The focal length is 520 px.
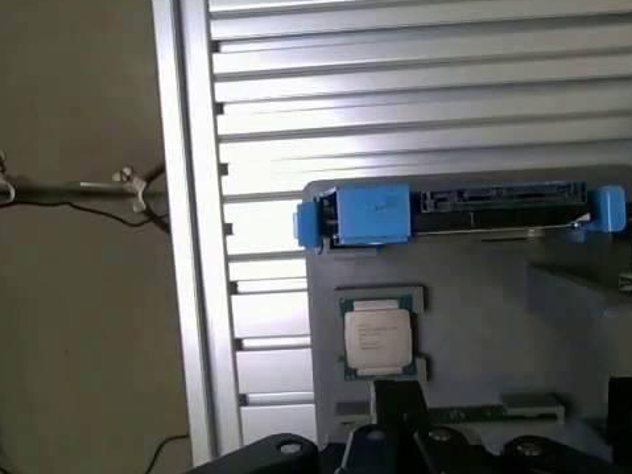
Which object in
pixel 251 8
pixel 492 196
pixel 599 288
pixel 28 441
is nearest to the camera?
pixel 492 196

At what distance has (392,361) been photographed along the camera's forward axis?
0.324m

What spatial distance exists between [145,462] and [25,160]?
0.758 meters

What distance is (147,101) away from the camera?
118.4 centimetres

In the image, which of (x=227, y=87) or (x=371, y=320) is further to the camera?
(x=227, y=87)

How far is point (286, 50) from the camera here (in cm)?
34.2

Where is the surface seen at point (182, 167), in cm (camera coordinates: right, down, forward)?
(-8.7, -4.6, 35.1)

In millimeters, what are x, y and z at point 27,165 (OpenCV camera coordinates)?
(-660, -163, 1238)

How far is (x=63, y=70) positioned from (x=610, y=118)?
1199mm

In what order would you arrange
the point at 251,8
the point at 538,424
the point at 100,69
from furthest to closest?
1. the point at 100,69
2. the point at 251,8
3. the point at 538,424

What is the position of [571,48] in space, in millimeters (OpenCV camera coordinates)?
(164, -121, 321)

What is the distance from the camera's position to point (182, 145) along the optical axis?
0.351 meters

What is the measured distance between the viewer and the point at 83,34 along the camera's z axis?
3.925ft

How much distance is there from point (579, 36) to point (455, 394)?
245mm

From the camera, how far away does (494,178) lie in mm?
332

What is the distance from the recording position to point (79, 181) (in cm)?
122.1

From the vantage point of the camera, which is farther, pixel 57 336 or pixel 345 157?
pixel 57 336

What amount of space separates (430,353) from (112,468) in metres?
1.183

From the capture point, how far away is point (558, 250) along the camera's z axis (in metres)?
0.321

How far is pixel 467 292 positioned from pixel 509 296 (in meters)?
0.028

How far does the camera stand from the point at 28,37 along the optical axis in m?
1.215

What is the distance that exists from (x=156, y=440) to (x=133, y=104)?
0.776 meters

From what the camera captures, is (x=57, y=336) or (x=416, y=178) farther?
(x=57, y=336)
